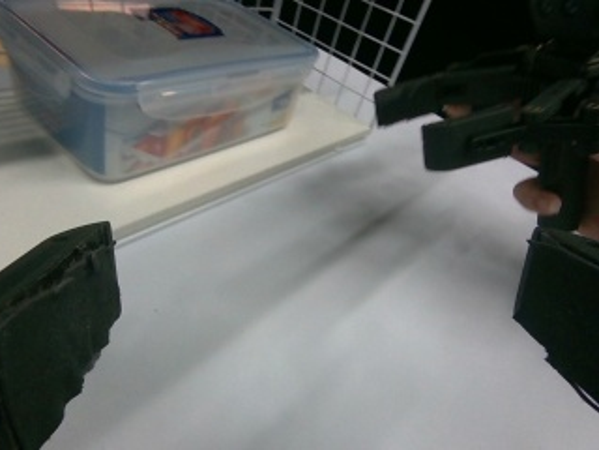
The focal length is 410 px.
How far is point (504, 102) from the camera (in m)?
0.24
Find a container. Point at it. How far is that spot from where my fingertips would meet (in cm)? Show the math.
Where the fingertips would meet: at (313, 252), depth ≈ 11.4 cm
Container: at (152, 85), depth ≈ 21.4 cm
Forward = object depth − fingertip depth = 21.4 − 11.4 = 10.0 cm
Right of the fingertips ≈ -7.6 cm
Down from the fingertips ≈ -8.1 cm
Straight-line distance = √(forward² + right² + down²) = √(10.0² + (-7.6)² + (-8.1)²) = 14.9 cm
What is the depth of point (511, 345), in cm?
25.2
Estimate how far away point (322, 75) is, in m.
0.49
